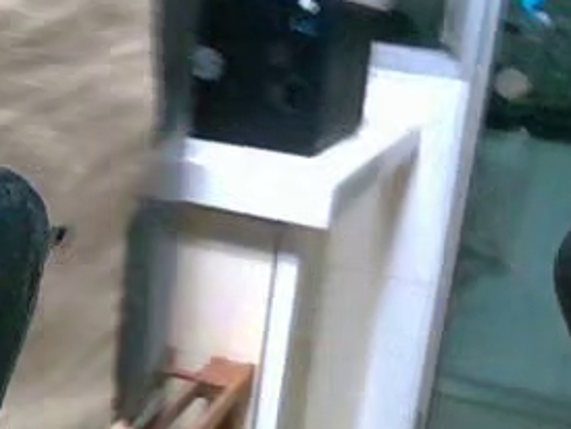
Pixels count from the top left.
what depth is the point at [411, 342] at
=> Roughly 1137 mm from the viewpoint.
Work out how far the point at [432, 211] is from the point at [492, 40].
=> Straight line: 227 mm.
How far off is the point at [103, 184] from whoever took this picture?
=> Depth: 411 mm.
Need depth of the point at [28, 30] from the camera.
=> 327 mm from the camera.
